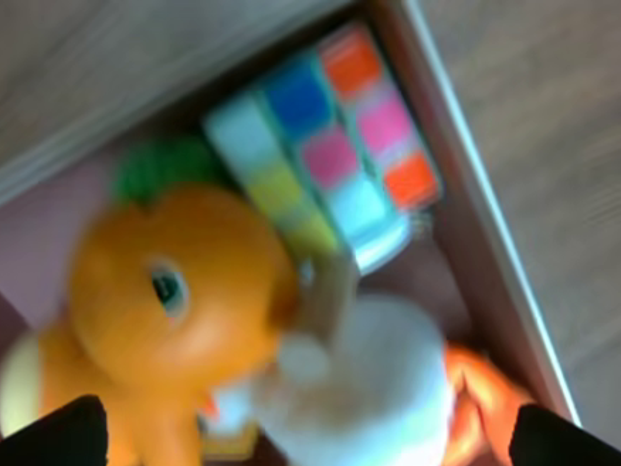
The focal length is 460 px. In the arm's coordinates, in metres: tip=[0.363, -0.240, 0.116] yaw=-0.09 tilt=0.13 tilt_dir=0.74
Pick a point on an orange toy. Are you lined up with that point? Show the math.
Orange toy: pixel (183, 296)
Where the gripper would land: (301, 343)
Offset right in the image ~ -0.029 m
Offset up in the image ~ 0.017 m
Image right, in the arm's axes = (cos(yaw), sin(yaw)) = (cos(-0.09), sin(-0.09)) = (0.996, -0.090)
Image up, in the arm's axes = (-sin(yaw), cos(yaw)) = (0.090, 0.996)
Move = offset right * image right + offset up * image up = -0.029 * (0.996, -0.090) + 0.017 * (0.090, 0.996) = (-0.027, 0.020) m
New position = tip + move = (0.363, -0.240) + (-0.027, 0.020) = (0.336, -0.220) m
Distance to move = sqrt((-0.027)**2 + 0.020**2) = 0.034 m
Lined up (within 0.02 m)? 0.034 >= 0.02, so no
